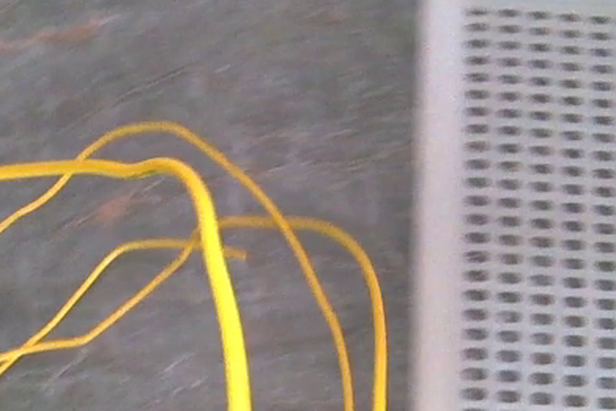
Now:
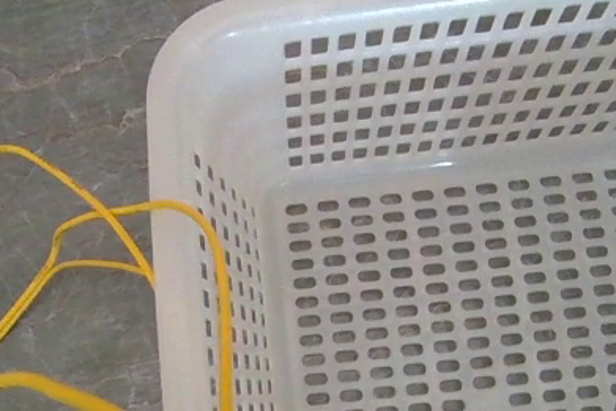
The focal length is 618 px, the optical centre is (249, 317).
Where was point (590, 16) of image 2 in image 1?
out of view
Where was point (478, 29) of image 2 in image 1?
out of view
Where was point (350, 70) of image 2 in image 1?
out of view
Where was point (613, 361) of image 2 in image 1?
out of view
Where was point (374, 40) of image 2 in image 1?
out of view
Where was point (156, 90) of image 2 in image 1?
out of view
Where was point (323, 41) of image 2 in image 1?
out of view
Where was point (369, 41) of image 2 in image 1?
out of view
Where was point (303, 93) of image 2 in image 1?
out of view
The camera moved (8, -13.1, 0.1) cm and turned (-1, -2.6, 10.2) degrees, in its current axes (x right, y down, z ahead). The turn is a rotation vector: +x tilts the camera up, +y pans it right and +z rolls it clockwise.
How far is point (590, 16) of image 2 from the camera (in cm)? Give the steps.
In image 1: out of view, so can't triangulate
Depth by eye ≈ 23.0 cm
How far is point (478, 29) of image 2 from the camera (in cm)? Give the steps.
In image 1: out of view, so can't triangulate
Depth by eye ≈ 23.1 cm
